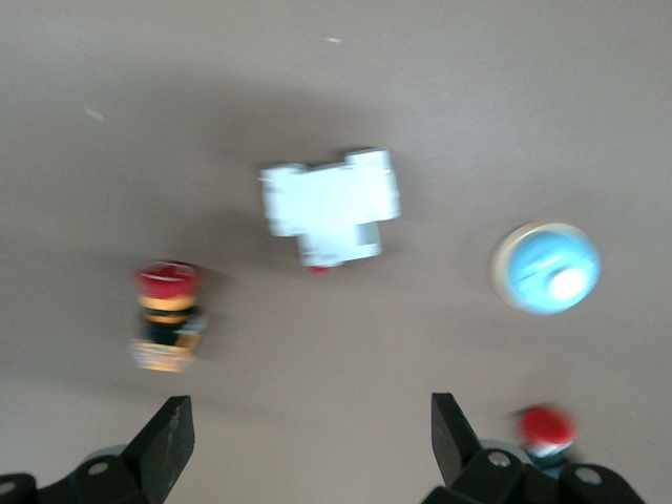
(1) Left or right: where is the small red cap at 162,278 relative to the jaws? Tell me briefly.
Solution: Left, I think.
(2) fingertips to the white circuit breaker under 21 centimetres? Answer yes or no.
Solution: yes
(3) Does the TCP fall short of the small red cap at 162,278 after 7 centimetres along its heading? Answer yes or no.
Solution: yes
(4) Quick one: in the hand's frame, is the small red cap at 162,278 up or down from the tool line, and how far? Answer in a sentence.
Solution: You need 2.8 centimetres up.
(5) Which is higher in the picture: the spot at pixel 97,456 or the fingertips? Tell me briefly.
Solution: In the picture, the fingertips appear higher than the spot at pixel 97,456.
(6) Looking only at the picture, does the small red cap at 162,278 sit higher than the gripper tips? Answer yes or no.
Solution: Yes.
